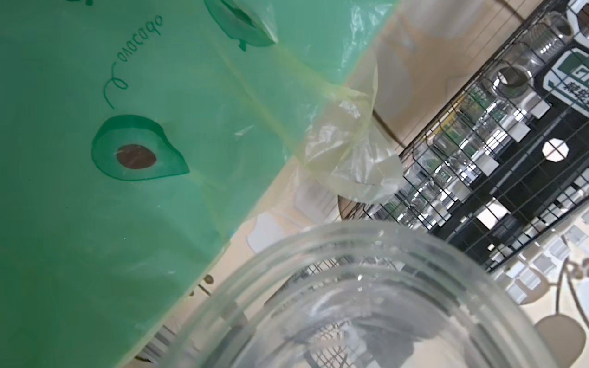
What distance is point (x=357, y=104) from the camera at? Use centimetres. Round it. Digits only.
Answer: 14
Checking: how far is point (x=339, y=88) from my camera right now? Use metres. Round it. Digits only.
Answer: 0.14
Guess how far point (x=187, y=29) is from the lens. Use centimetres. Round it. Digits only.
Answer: 15
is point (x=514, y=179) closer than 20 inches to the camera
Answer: Yes.
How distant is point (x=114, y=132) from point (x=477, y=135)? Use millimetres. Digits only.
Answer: 219
